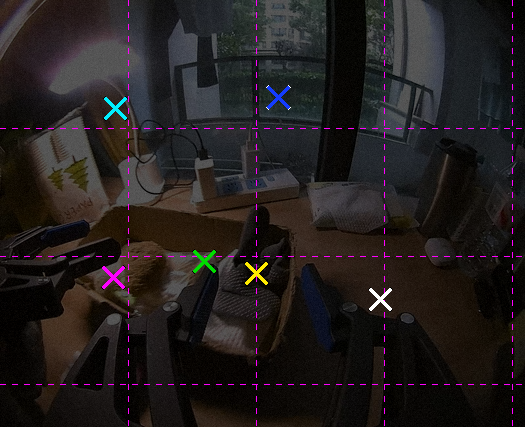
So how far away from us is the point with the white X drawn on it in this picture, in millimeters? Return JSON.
{"result_mm": 198}
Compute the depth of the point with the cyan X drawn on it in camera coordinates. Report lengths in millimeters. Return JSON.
{"result_mm": 299}
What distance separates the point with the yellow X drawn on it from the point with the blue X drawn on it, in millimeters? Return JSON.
{"result_mm": 402}
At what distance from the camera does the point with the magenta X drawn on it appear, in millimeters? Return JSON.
{"result_mm": 179}
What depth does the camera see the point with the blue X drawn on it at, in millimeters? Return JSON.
{"result_mm": 416}
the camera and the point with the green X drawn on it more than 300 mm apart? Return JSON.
{"result": false}
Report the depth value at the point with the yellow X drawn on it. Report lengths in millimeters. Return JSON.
{"result_mm": 196}
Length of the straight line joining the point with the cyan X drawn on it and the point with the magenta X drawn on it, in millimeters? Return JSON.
{"result_mm": 343}
